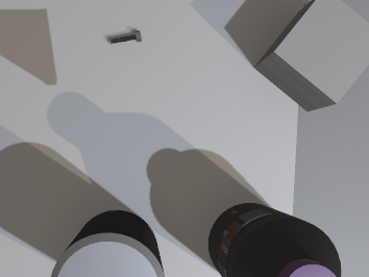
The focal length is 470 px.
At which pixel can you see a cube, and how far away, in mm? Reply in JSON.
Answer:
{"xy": [321, 52], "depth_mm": 336}

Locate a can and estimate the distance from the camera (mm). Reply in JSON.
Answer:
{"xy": [109, 267], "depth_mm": 252}

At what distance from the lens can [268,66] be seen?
0.36m

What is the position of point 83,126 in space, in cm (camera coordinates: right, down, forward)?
(-8.1, -1.0, 37.4)

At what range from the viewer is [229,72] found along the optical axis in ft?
1.27

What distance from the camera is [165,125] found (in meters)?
0.38

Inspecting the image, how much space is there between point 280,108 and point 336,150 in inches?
2.30

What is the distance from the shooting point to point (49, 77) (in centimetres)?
37.3

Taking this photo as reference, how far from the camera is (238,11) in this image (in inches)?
15.36

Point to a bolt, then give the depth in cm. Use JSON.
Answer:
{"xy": [127, 37], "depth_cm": 37.5}

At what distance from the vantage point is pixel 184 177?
38.0 cm

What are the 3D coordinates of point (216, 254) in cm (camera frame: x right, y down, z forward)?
(2.3, 8.5, 34.0)

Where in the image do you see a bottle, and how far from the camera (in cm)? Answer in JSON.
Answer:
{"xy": [272, 256], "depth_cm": 26.9}

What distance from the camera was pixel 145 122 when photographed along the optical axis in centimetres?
37.9

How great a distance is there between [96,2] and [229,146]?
15.7cm

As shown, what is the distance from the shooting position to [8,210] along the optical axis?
0.36 m
